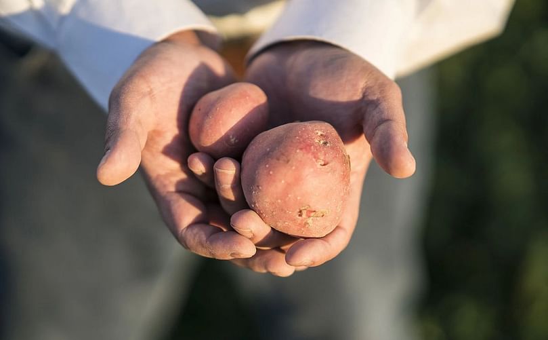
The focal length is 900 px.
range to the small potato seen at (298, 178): 22.9 in
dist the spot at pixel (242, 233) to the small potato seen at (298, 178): 2.0 in
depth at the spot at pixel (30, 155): 32.2 in
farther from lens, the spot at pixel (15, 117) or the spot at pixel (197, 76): the spot at pixel (15, 117)
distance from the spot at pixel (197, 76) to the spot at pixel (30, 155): 9.3 in
